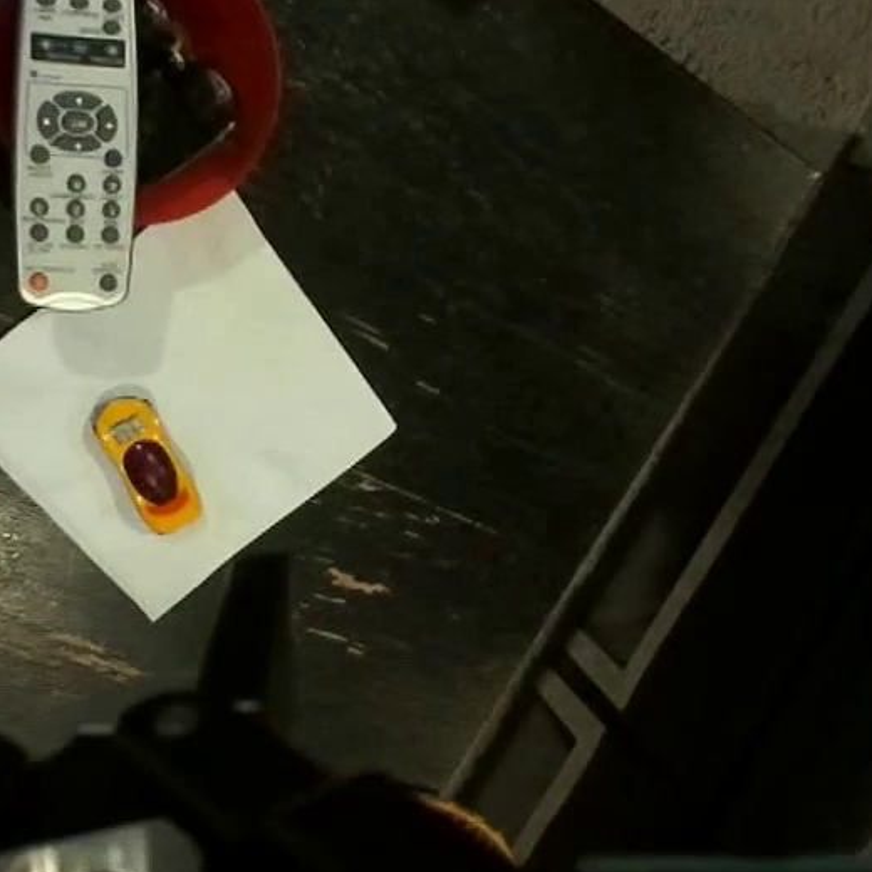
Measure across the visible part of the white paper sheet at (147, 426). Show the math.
Real size ~ 16.5 cm
Edge pixels: (42, 506), (309, 304)
Size in the image = sqrt((309 - 42)**2 + (506 - 304)**2) = 335 px
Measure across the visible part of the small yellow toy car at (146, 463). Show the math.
Real size ~ 7.4 cm
Edge pixels: (112, 398), (181, 529)
Size in the image = sqrt((181 - 112)**2 + (529 - 398)**2) = 148 px
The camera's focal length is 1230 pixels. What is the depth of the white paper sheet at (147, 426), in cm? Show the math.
Distance = focal length * real size / size in the image = 1230 * 16.5 / 335 = 60.6 cm
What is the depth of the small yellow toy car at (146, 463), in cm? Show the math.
Distance = focal length * real size / size in the image = 1230 * 7.4 / 148 = 61.5 cm
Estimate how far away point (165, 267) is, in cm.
58.0
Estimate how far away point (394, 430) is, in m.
0.658
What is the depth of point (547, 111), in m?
0.622
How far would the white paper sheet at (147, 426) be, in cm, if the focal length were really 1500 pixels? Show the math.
Distance = focal length * real size / size in the image = 1500 * 16.5 / 335 = 73.9 cm
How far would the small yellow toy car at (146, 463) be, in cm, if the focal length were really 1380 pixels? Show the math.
Distance = focal length * real size / size in the image = 1380 * 7.4 / 148 = 69.0 cm
